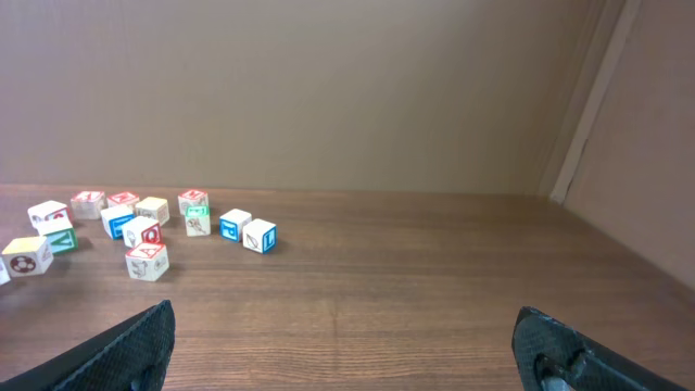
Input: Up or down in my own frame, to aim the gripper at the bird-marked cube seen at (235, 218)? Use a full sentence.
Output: To aim directly at the bird-marked cube seen at (235, 218), the end effector must shift, in its own frame, down.
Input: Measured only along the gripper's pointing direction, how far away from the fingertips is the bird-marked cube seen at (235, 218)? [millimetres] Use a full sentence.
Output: Depth-wise, along the approach, the bird-marked cube seen at (235, 218) lies in front of the fingers by 340 millimetres.
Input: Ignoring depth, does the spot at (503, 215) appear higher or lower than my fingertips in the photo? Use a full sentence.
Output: In the photo, the spot at (503, 215) appears higher than the fingertips.
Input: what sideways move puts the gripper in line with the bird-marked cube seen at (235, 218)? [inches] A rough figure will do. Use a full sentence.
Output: The sideways correction needed to align the end effector with the bird-marked cube seen at (235, 218) is 6 inches to the left.
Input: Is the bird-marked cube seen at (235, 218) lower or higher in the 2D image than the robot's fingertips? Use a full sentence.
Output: The bird-marked cube seen at (235, 218) is higher in the 2D image.
